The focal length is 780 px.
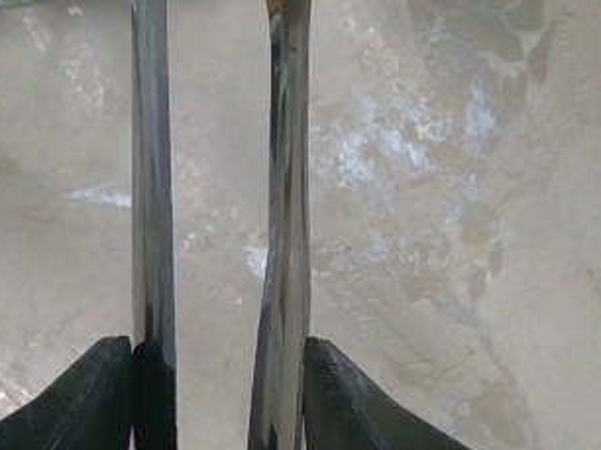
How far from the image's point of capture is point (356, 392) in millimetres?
113

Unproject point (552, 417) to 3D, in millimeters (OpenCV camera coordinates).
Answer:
(116, 89, 364)

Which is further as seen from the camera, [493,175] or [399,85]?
[493,175]

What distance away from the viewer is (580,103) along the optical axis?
1.093ft

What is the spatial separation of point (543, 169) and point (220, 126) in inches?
5.61

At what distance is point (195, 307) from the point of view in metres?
0.28

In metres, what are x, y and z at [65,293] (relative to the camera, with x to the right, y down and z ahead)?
(-0.080, 0.023, 0.258)

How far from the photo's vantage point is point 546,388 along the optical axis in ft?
1.18

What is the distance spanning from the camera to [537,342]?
1.151ft

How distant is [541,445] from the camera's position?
0.36 meters

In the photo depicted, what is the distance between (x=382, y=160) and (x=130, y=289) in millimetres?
107

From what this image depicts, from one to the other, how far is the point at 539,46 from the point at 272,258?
138mm

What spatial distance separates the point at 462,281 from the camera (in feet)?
1.07

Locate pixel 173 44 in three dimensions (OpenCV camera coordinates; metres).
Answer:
(-0.042, -0.060, 0.257)

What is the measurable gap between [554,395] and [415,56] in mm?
173

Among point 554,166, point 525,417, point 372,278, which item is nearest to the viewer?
point 372,278

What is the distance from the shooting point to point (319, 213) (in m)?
0.29

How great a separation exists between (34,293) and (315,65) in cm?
12.6

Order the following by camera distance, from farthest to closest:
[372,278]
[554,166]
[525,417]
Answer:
[525,417]
[554,166]
[372,278]

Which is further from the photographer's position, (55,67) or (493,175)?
(493,175)

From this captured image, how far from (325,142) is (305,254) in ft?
0.14

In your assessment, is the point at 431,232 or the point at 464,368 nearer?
the point at 431,232

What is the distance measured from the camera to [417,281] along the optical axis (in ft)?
1.04
